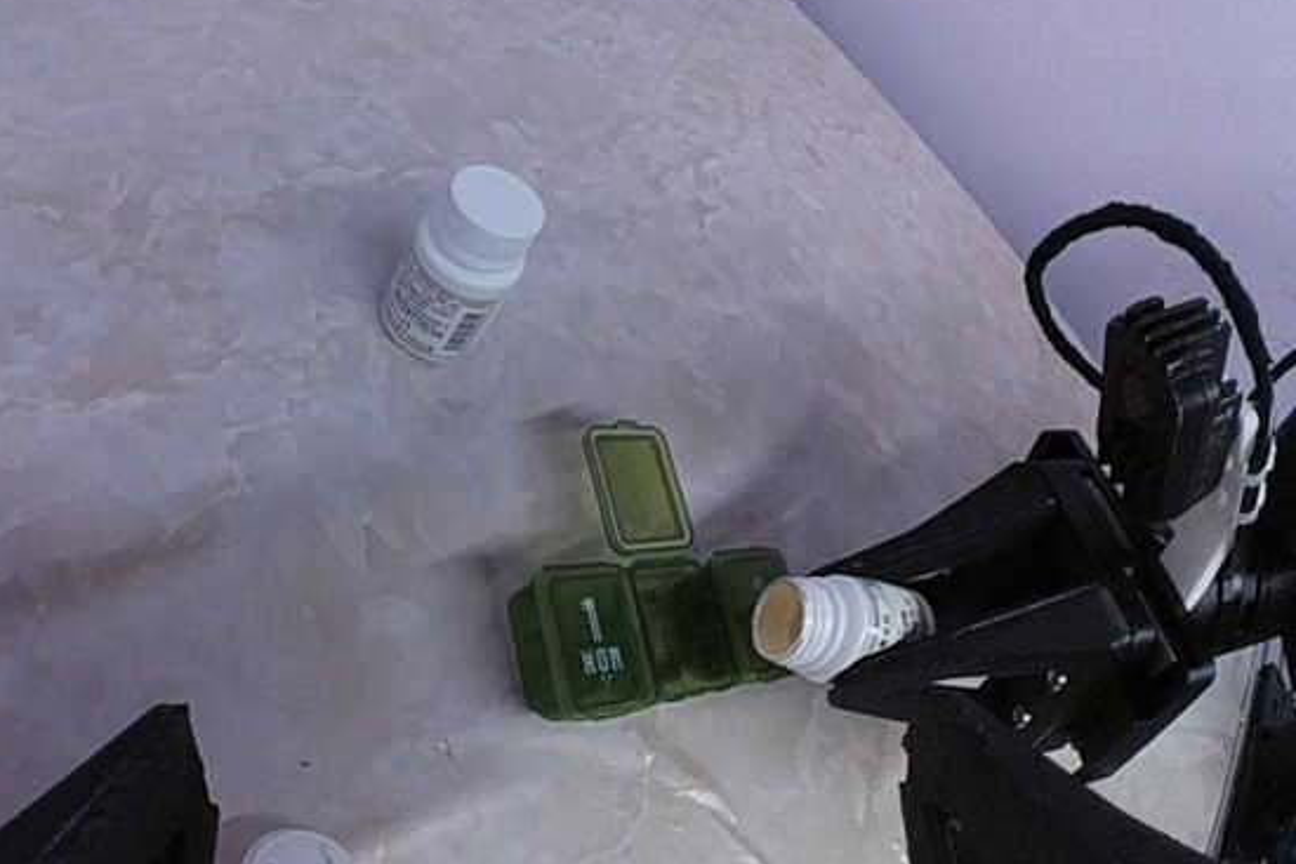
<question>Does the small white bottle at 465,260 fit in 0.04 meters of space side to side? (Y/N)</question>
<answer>Y.</answer>
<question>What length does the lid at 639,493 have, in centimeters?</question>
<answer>Roughly 4.1 centimeters.</answer>
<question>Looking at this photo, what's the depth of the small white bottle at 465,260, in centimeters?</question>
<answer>Roughly 23.0 centimeters.</answer>
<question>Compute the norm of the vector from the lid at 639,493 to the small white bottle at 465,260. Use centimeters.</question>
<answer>Roughly 8.5 centimeters.</answer>
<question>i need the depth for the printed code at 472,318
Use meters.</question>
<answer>Roughly 0.246 meters.</answer>
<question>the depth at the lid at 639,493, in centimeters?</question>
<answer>Roughly 24.2 centimeters.</answer>
